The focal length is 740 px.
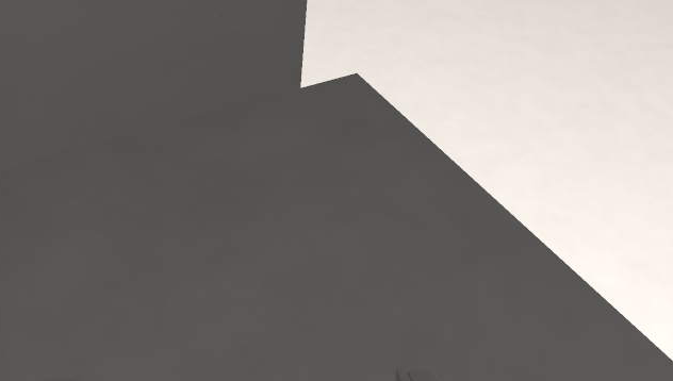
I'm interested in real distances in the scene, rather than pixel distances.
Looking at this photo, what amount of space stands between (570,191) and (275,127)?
4.702ft

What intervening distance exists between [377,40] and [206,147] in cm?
184.4

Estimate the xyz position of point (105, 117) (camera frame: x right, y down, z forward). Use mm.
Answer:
(-181, -57, 570)

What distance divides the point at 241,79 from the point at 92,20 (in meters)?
0.14

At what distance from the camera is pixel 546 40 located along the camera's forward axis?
92.25 inches

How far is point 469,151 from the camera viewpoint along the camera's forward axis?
6.148 ft

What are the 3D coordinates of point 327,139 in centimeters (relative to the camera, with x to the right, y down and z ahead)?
(-0.6, -3.3, 48.6)

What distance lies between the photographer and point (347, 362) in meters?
0.36

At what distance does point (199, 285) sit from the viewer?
1.255ft

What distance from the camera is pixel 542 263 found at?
0.42 metres

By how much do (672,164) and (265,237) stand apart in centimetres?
174.4

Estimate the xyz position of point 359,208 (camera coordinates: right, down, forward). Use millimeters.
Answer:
(13, 10, 439)

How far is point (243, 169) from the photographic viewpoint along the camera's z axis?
456 mm

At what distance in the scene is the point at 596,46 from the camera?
7.694ft

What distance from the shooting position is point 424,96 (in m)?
2.04

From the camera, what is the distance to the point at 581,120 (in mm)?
2024
